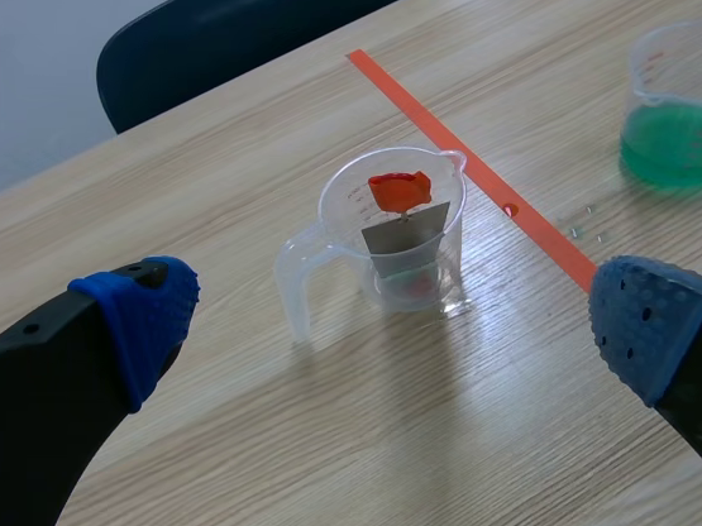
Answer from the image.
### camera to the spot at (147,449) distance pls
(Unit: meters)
0.34 m.

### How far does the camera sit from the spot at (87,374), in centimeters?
It's about 8 cm away.

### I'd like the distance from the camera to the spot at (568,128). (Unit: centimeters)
The depth is 42 cm.

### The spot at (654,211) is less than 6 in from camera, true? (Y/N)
N

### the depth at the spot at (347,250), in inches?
I'd say 11 in.

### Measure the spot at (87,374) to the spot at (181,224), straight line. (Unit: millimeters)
Around 405 mm, point to point.

